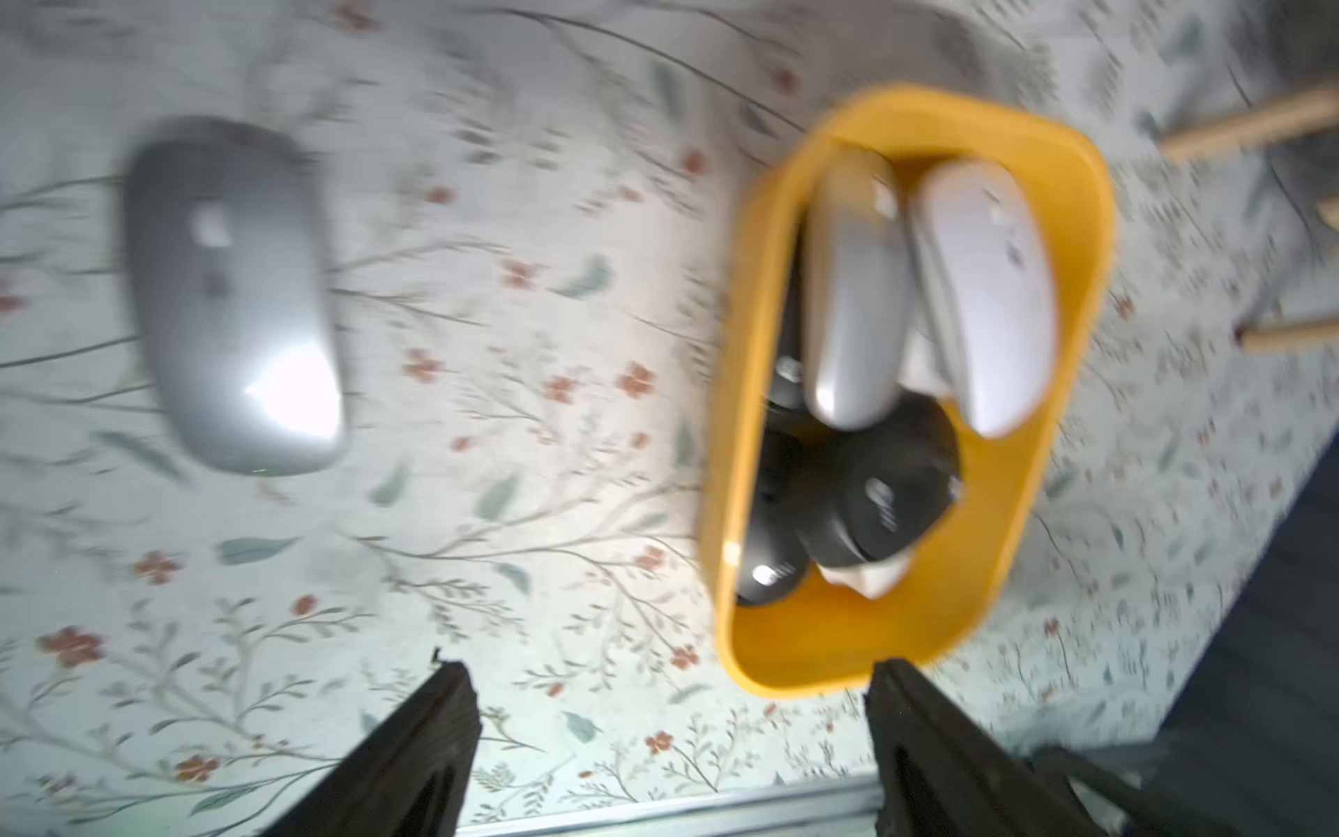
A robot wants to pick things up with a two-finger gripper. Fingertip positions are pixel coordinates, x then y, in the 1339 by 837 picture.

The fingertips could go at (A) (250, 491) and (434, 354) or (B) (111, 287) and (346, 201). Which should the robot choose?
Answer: B

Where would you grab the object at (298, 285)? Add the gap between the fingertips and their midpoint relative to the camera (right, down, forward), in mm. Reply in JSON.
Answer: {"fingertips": [[118, 317], [374, 326]], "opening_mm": 78, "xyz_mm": [-151, -33, 172]}

